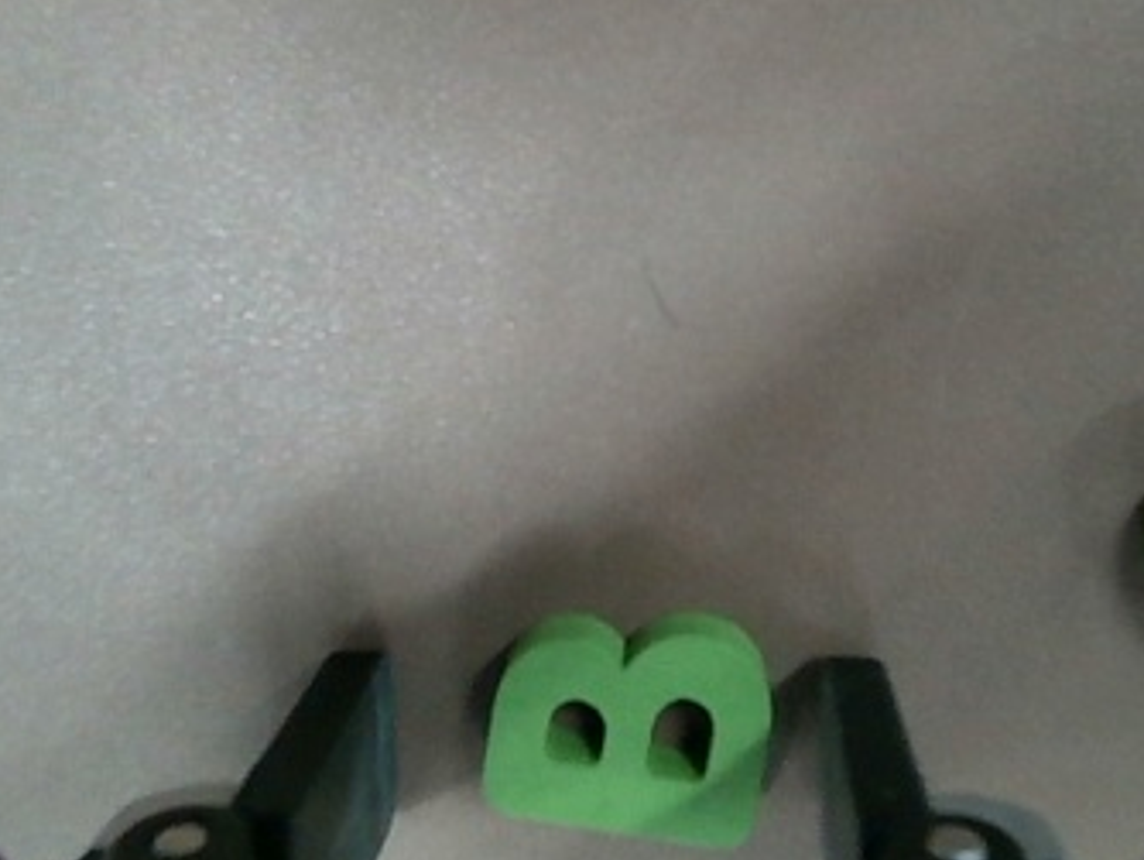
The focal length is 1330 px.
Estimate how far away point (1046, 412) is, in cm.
15.0
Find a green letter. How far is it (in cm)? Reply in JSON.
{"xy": [635, 738], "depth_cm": 14.9}
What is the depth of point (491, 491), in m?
0.151
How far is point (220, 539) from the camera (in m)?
0.152
